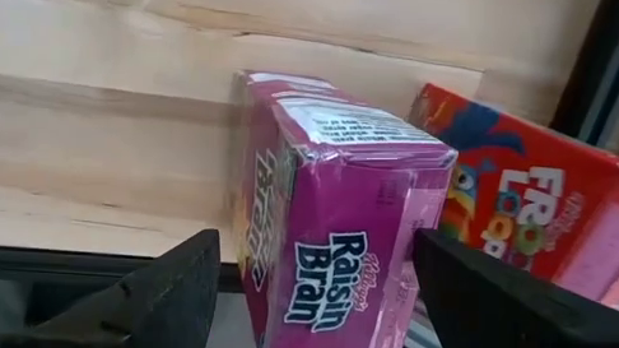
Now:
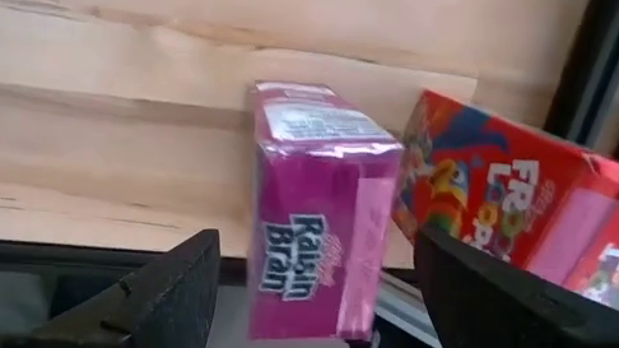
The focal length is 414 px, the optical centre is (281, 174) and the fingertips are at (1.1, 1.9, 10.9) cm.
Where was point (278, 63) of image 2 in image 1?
[264, 51]
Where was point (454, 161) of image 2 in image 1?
[460, 164]
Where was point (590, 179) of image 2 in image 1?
out of view
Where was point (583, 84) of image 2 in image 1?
[597, 81]
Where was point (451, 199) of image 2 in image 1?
[456, 206]
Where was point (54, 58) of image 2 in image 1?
[9, 40]
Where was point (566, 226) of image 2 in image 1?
[597, 246]
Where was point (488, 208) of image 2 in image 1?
[500, 219]
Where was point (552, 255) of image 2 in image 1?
[579, 279]
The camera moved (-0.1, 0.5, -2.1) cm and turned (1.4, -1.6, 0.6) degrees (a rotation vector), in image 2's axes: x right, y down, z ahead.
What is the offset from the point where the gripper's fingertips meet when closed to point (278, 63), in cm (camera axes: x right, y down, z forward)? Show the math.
In image 1: (264, 51)
Lens distortion: small
With the camera's turn undone = (264, 51) rotated by (-1.4, 1.6, -0.6) degrees = (274, 62)
Shift in x = 274 − 278 = -4 px, too small to triangulate
Depth ≈ 22.1 cm
Right of the camera = (x − centre x) × depth / focal length = (278 − 281) × 22.1 / 414 = -0.2 cm
Down from the camera = (y − centre y) × depth / focal length = (63 − 174) × 22.1 / 414 = -5.9 cm
From the fingertips = (right, down, depth) − fingertips = (-0.2, -5.9, 22.1) − (1.1, 1.9, 10.9) = (-1.3, -7.8, 11.2) cm
Between the fingers? no
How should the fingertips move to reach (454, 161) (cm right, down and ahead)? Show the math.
In image 1: (460, 164)
Lens distortion: small
With the camera's turn undone = (460, 164) rotated by (-1.4, 1.6, -0.6) degrees = (474, 172)
Shift in x = 474 − 454 = 20 px
Pixels from centre = 474 − 281 = 193 px
Depth = (focal length × move right − pixels from centre × move ahead) / shift = (414 × (-0.1) − 193 × (-2.1)) / 20 = (-41.4 − (-405.3)) / 20 = 363.9 / 20 = 18.2 cm
Right of the camera = (x − centre x) × depth / focal length = (454 − 281) × 18.2 / 414 = 7.6 cm
Down from the camera = (y − centre y) × depth / focal length = (161 − 174) × 18.2 / 414 = -0.6 cm
From the fingertips = (right, down, depth) − fingertips = (7.6, -0.6, 18.2) − (1.1, 1.9, 10.9) = (6.5, -2.5, 7.3) cm
Between the fingers? no
